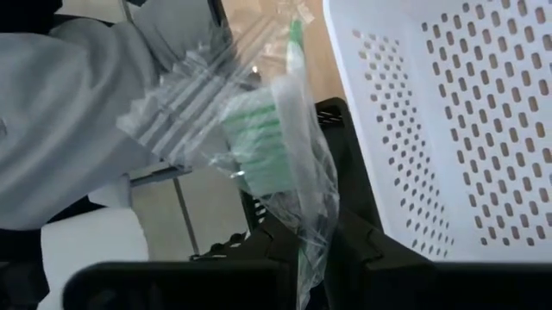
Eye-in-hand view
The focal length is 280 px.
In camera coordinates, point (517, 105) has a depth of 15.3 cm.
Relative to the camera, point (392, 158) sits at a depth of 14.2 cm.
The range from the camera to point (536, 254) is 15.9 cm.
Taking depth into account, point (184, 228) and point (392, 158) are 171.0 cm apart.
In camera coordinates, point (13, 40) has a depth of 49.3 cm.
